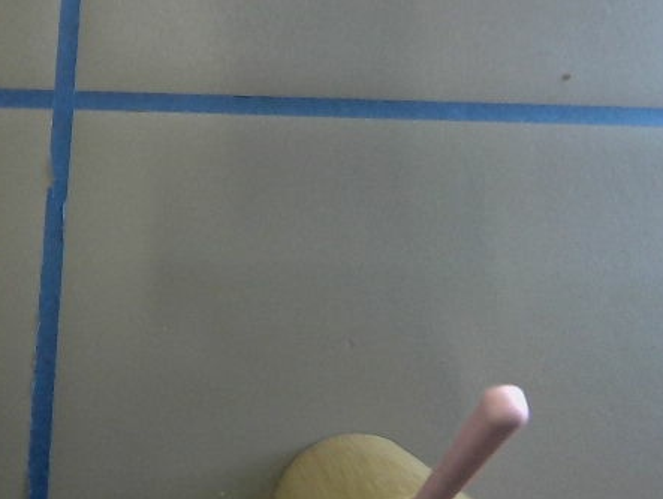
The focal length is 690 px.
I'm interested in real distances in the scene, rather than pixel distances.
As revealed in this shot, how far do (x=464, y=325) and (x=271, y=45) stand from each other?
0.566 ft

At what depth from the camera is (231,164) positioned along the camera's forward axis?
344mm

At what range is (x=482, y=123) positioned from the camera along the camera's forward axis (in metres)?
0.362

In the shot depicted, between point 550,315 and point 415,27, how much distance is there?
0.536 ft

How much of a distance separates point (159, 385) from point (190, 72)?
0.513 ft

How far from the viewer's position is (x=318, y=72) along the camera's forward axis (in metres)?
0.356

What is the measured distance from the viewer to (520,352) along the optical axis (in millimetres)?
348

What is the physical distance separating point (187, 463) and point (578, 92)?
273mm

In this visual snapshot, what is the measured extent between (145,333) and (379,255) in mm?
120

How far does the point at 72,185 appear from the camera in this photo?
333 mm

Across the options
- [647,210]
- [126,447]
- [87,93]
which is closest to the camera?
[126,447]

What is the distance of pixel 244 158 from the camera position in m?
0.345

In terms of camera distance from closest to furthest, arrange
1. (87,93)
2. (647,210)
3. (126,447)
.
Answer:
(126,447) → (87,93) → (647,210)

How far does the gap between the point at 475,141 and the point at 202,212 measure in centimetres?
14.4

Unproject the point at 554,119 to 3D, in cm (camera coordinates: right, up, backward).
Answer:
(11.6, 6.8, -36.7)

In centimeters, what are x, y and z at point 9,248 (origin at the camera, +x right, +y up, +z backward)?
(-15.5, 0.1, -32.5)

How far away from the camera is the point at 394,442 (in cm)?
33.1

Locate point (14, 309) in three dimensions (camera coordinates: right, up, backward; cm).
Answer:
(-15.0, -2.8, -32.1)

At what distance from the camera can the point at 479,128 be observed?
0.361 metres

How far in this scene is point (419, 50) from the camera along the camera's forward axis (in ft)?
1.192

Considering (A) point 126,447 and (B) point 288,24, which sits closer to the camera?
(A) point 126,447

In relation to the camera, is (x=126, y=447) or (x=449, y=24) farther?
(x=449, y=24)
